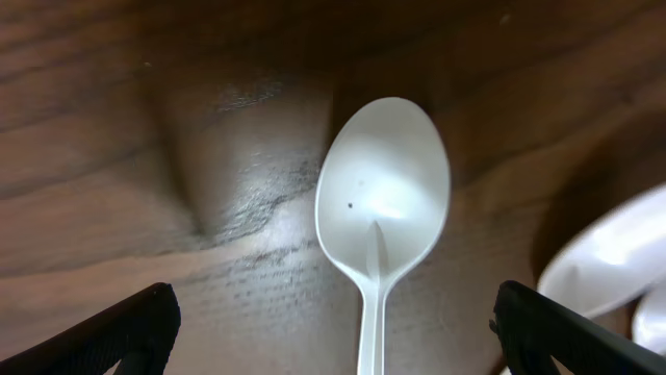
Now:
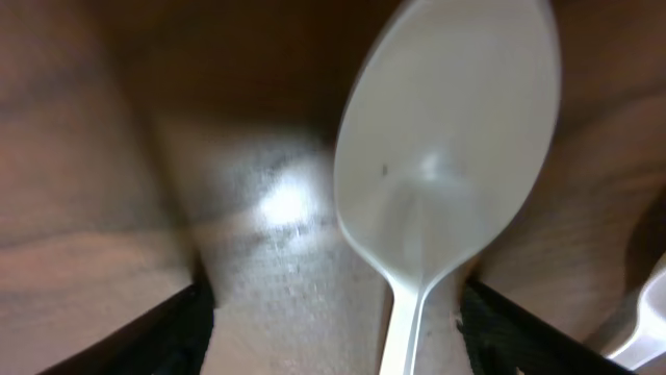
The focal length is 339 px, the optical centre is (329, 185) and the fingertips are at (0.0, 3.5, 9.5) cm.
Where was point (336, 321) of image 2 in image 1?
[321, 322]
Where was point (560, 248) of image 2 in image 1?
[480, 259]
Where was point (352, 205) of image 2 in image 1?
[328, 229]
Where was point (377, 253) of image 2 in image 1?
[346, 262]
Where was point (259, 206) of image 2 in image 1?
[261, 233]
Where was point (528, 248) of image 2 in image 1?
[457, 260]
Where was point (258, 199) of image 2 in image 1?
[260, 227]
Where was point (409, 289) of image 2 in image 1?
[372, 289]
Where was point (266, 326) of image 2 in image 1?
[267, 329]
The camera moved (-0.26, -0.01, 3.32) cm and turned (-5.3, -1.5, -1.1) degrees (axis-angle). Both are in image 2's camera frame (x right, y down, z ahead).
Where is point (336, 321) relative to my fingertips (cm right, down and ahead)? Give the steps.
Same point in image 1: (321, 322)
Lens distortion: small
Corrected for the turn = (321, 322) rotated by (5.3, 1.5, 1.1) degrees = (328, 287)
Shift in y = 287 - 321 = -34 px
Pixels from centre = 287 - 185 = 102 px
Depth = (focal length * move down - pixels from centre * move ahead) / shift = (339 * (-0.01) - 102 * 3.32) / (-34) = (-3.39 - 338.64) / (-34) = -342.03 / (-34) = 10.1 cm
Right of the camera = (x - centre x) * depth / focal length = (336 - 329) * 10.1 / 339 = 0.2 cm
Down from the camera = (y - centre y) * depth / focal length = (321 - 185) * 10.1 / 339 = 4.1 cm
From the fingertips = (right, down, depth) - fingertips = (0.2, 4.1, 10.1) - (0.0, 3.5, 9.5) = (0.2, 0.6, 0.6) cm
Between the fingers? yes
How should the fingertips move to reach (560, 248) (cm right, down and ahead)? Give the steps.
Same point in image 1: (480, 259)
Lens distortion: small
Corrected for the turn = (480, 259) rotated by (5.3, 1.5, 1.1) degrees = (487, 230)
Shift in x = 487 - 560 = -73 px
Pixels from centre = 487 - 329 = 158 px
Depth = (focal length * move right - pixels from centre * move ahead) / shift = (339 * (-0.26) - 158 * 3.32) / (-73) = (-88.14 - 524.56) / (-73) = -612.7 / (-73) = 8.4 cm
Right of the camera = (x - centre x) * depth / focal length = (560 - 329) * 8.4 / 339 = 5.7 cm
Down from the camera = (y - centre y) * depth / focal length = (248 - 185) * 8.4 / 339 = 1.6 cm
From the fingertips = (right, down, depth) - fingertips = (5.7, 1.6, 8.4) - (0.0, 3.5, 9.5) = (5.7, -1.9, -1.1) cm
Between the fingers? no
